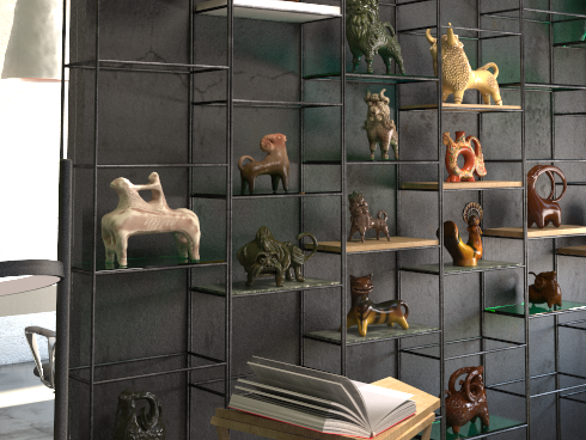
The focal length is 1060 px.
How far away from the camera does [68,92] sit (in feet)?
12.2

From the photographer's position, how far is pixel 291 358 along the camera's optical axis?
166 inches

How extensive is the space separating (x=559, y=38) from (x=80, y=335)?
273cm

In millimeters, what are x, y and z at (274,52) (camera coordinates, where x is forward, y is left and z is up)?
(4104, 75, 653)

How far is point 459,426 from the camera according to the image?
14.7 ft

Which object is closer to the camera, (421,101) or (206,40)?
(206,40)

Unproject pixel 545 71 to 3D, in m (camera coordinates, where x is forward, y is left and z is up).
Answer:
(5.01, -1.22, 0.71)

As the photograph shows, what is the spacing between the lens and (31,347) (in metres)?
3.69

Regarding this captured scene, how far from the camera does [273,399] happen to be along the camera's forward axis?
3394 millimetres

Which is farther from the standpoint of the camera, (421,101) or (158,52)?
(421,101)

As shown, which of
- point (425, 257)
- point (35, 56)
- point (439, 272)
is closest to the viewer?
point (35, 56)

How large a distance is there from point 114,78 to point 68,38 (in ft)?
0.67

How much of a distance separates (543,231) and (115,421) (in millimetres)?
2046

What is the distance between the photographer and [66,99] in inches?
146

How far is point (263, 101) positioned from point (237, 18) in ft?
1.41

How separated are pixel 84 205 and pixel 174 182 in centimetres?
35

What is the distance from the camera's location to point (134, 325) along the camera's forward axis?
3832 mm

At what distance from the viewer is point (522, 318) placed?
4.97m

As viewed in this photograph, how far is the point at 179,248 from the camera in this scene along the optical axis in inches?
149

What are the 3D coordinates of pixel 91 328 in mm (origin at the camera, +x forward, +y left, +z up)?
(3447, 623, -328)

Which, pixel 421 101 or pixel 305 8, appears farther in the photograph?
pixel 421 101

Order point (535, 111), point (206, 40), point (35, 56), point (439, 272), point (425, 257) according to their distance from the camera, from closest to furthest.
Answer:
point (35, 56)
point (206, 40)
point (439, 272)
point (425, 257)
point (535, 111)

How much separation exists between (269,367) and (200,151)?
2.97 feet
